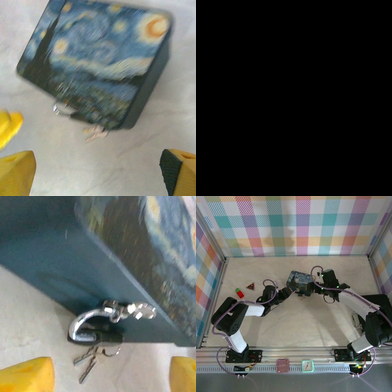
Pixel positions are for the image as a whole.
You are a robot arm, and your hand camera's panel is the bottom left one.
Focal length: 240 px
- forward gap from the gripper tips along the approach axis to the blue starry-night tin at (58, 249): 36 mm
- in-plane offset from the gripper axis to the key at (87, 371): Left 18 mm / down 79 mm
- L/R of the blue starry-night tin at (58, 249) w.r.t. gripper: Left
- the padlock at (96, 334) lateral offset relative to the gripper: Left 10 mm
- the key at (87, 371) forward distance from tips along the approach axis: 73 mm
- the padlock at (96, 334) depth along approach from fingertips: 62 mm
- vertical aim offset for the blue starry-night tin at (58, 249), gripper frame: Up 37 mm
